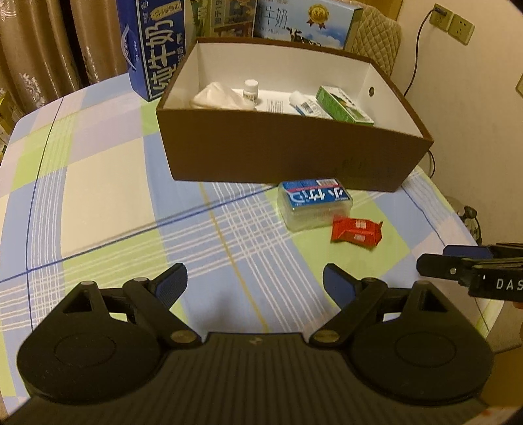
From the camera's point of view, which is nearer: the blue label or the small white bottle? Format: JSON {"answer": "blue label"}
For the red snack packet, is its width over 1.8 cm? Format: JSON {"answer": true}
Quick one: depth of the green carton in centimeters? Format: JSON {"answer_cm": 39.6}
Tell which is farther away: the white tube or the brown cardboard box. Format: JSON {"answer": "white tube"}
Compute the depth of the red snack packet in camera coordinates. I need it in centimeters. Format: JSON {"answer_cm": 27.1}
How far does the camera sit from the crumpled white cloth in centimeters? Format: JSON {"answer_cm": 34.5}
